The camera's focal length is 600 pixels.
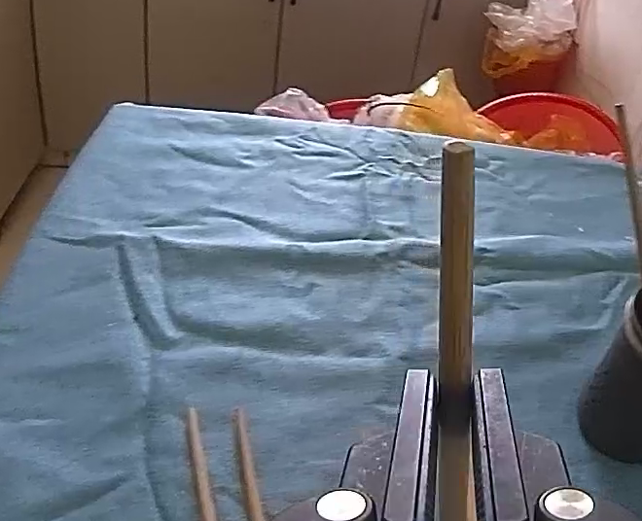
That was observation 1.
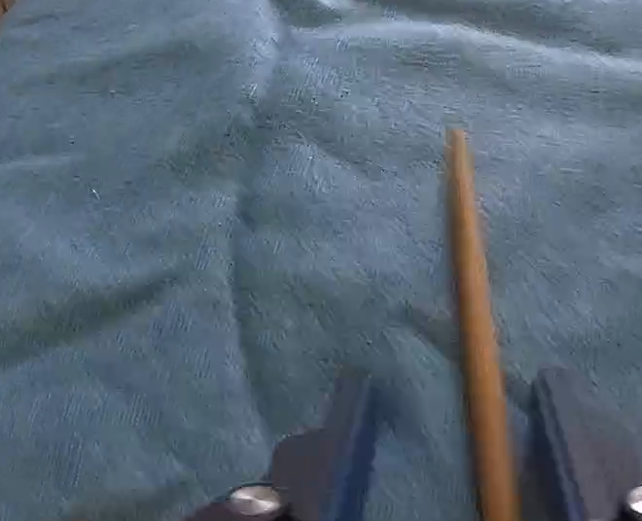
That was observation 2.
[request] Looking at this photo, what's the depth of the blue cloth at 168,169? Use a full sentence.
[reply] The camera sees the blue cloth at 168,169 at a depth of 168 millimetres.
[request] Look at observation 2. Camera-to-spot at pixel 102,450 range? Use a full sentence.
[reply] Measured from the camera, the spot at pixel 102,450 is 129 millimetres away.
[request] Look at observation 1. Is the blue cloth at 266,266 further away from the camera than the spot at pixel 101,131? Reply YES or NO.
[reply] NO.
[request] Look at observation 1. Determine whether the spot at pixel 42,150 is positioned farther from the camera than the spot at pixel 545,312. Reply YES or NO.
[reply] YES.
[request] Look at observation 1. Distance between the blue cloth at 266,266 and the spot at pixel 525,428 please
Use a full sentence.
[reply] Between the blue cloth at 266,266 and the spot at pixel 525,428, the distance is 225 millimetres.
